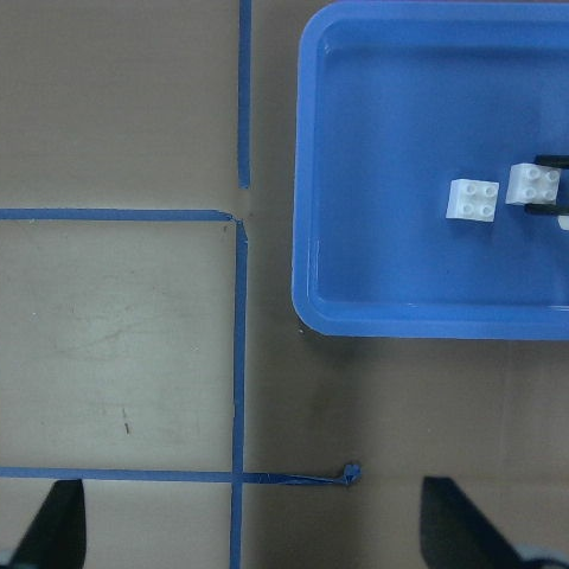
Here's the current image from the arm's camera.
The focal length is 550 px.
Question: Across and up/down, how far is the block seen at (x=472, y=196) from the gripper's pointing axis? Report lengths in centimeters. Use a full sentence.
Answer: In the tool frame, pointing the fingers straight at the block seen at (x=472, y=196) calls for a shift of 19.8 centimeters right and 9.8 centimeters up.

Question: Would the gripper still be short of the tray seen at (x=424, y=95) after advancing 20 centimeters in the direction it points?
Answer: yes

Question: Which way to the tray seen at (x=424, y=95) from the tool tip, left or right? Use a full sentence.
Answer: Horizontally, the tray seen at (x=424, y=95) is offset from the gripper to the right.

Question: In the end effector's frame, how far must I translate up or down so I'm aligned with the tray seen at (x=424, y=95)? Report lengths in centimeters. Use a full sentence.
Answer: The TCP, moving up or down in the tool frame to center on the tray seen at (x=424, y=95), needs to go 18.3 centimeters up.

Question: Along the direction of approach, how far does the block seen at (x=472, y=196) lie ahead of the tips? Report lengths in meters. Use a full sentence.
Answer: Only counting the approach direction, the block seen at (x=472, y=196) is forward of the fingertip plane by 0.304 meters.

